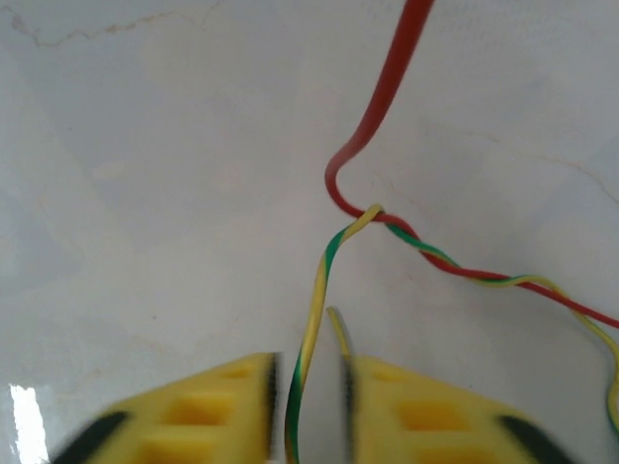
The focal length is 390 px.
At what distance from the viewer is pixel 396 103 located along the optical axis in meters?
0.232

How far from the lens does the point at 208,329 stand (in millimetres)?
158

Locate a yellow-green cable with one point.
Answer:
(313, 302)

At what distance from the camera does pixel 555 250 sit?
0.627ft

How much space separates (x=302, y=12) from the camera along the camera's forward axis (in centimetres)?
27.1

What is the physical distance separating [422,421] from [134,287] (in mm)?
132

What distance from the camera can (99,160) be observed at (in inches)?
7.65

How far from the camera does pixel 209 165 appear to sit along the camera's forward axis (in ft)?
0.652

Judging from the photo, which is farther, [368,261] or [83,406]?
[368,261]

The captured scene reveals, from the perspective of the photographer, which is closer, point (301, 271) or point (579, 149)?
point (301, 271)

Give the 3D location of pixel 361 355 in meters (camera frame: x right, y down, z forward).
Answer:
(0.021, 0.050, 0.158)

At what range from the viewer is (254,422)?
62 mm

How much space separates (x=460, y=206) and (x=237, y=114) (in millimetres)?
130

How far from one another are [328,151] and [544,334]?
13.4 cm

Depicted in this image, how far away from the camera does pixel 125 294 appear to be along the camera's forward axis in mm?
161

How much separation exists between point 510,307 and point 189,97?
199 mm

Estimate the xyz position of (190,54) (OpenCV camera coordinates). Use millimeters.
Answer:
(-73, -110, 240)

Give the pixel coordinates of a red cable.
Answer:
(388,84)

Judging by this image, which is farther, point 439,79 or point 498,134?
point 439,79
